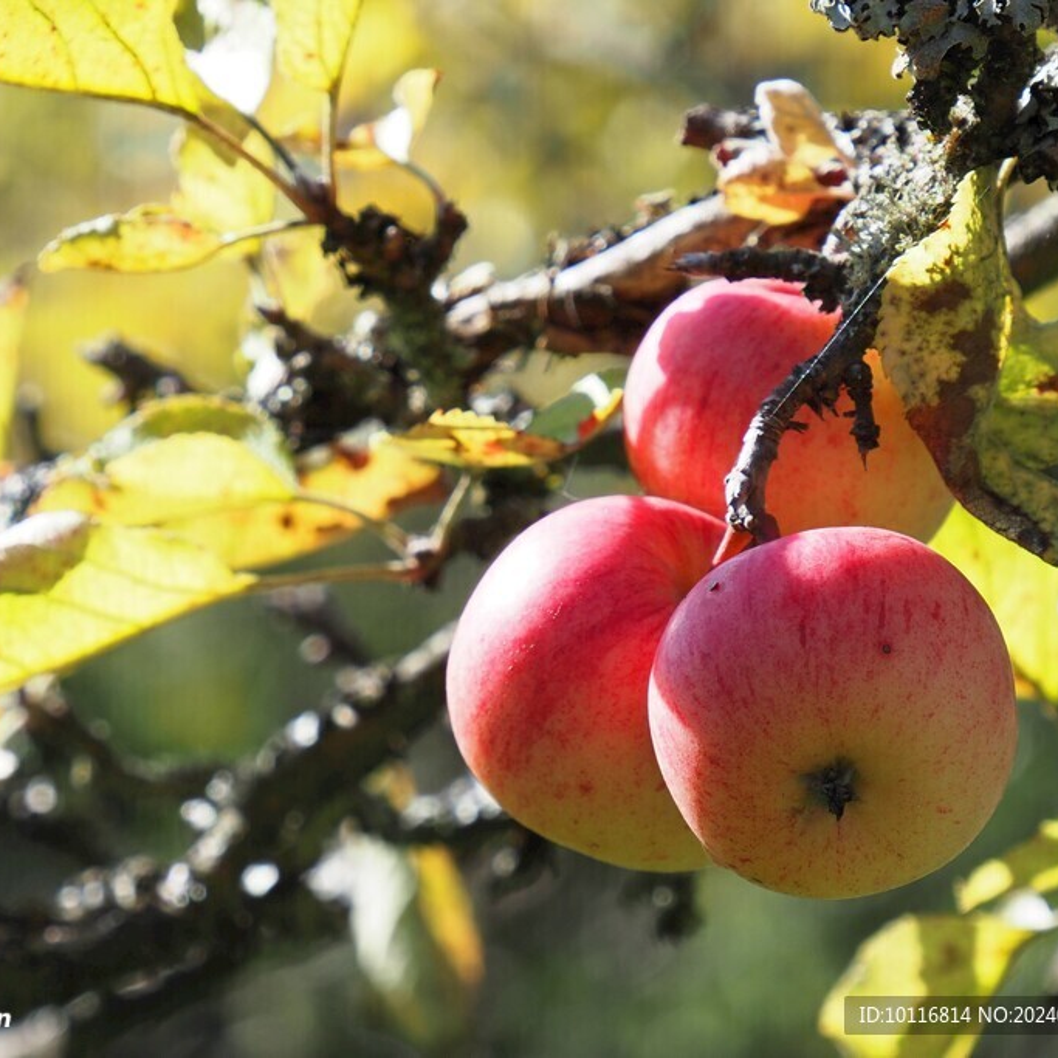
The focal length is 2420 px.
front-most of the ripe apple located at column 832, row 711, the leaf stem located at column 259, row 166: ripe apple
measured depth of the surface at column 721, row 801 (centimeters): 36.5
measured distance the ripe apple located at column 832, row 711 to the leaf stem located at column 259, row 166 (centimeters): 15.8
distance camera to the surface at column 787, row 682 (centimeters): 35.9
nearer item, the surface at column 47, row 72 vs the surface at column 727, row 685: surface at column 727, row 685
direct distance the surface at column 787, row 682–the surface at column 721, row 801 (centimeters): 2.2
